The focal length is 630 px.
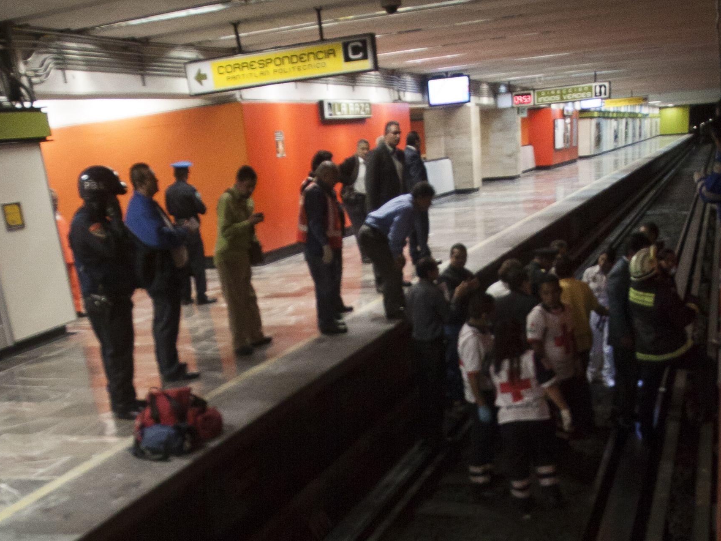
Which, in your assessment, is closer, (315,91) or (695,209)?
(315,91)

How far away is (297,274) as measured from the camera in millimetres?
9958

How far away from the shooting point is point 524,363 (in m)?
4.38

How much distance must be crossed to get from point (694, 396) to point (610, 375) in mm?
843

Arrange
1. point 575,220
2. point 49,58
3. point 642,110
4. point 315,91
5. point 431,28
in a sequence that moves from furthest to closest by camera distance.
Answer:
point 642,110 → point 575,220 → point 315,91 → point 431,28 → point 49,58

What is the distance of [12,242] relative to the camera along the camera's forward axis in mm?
6844

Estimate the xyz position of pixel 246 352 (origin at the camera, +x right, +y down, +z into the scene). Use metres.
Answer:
(-1.11, 0.80, 6.09)

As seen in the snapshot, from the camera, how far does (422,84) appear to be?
16863 millimetres

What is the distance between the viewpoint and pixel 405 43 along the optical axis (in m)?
10.7

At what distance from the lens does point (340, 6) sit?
7.33m

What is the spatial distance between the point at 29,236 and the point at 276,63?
11.3 feet

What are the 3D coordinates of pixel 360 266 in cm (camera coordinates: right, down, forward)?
(-1, -6, 1010)

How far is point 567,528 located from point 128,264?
382 cm

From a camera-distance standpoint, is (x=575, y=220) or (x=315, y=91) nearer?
(x=315, y=91)

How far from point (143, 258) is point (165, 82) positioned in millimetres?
4933

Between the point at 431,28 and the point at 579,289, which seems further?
the point at 431,28

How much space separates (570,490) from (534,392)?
1.45m

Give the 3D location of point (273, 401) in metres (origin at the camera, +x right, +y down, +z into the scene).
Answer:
(-0.67, 1.01, 4.86)

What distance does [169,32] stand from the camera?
8043 millimetres

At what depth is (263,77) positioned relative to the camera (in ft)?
24.3

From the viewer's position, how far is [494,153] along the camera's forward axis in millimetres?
24685

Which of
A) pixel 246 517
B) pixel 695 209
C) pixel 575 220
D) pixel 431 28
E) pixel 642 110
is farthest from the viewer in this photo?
pixel 642 110

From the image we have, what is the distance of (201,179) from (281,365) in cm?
584
